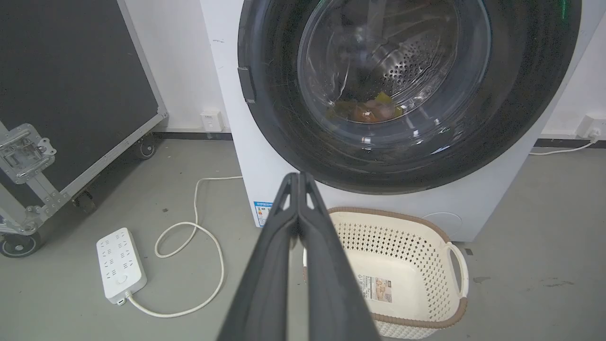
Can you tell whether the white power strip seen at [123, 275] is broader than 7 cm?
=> Yes.
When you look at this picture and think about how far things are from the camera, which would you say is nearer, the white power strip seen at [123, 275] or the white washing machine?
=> The white washing machine.
